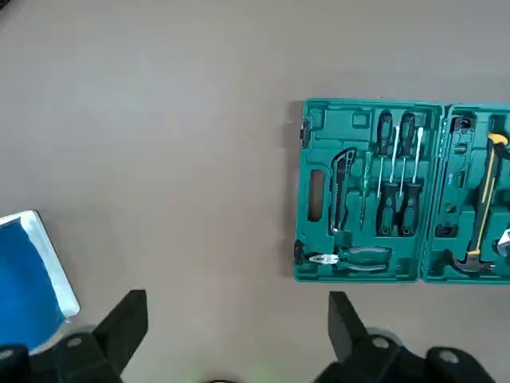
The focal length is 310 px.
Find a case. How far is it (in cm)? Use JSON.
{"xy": [438, 230], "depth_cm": 60.3}
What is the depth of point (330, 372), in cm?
7.6
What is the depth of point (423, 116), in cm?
56.0
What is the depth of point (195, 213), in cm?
62.0
